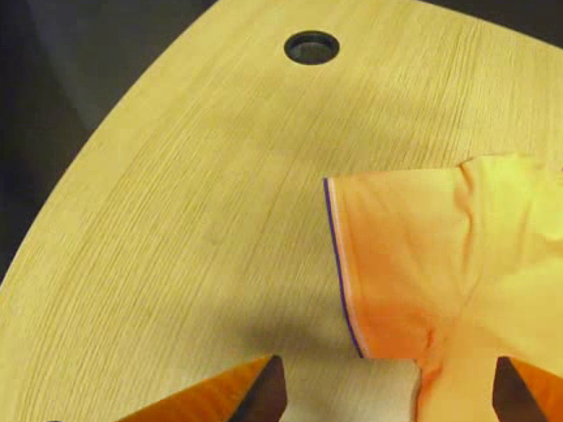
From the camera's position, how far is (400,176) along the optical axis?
0.296m

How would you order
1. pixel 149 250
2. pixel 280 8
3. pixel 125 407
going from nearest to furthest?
pixel 125 407 → pixel 149 250 → pixel 280 8

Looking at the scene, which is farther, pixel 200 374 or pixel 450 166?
pixel 450 166

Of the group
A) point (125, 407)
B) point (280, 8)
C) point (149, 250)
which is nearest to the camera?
point (125, 407)

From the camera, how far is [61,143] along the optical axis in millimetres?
606

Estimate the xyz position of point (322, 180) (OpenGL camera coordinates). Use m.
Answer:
(0.029, 0.025, -0.299)

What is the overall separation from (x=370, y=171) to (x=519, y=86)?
7.57 inches

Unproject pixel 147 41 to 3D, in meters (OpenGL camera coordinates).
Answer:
(-0.210, 0.272, -0.547)

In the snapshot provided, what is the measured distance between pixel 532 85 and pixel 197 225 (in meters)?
0.339

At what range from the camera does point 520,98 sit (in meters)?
0.328

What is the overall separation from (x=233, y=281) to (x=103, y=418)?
0.481 feet

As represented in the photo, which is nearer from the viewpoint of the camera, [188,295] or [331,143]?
[188,295]

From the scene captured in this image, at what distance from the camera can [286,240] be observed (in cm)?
28.1

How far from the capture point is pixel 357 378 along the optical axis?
23.5 cm

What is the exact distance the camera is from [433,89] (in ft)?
1.102

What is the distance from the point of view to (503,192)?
275 millimetres

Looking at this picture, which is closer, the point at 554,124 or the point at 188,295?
the point at 188,295

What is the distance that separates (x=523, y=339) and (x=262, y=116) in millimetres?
270

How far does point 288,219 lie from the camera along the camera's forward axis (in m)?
0.288

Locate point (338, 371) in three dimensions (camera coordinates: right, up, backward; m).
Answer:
(0.030, -0.113, -0.238)

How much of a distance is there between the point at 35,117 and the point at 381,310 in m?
0.579

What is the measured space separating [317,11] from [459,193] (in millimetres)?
269

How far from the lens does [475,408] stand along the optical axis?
0.700ft
